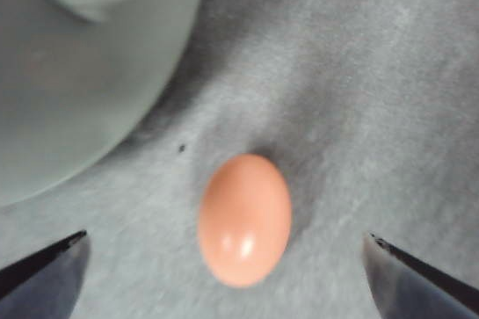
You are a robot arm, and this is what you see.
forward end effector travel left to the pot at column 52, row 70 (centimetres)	0.8
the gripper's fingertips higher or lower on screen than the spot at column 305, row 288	higher
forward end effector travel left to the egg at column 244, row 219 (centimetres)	3.4
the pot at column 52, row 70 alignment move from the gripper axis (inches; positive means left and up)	2.2, 2.2
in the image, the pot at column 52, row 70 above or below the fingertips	above
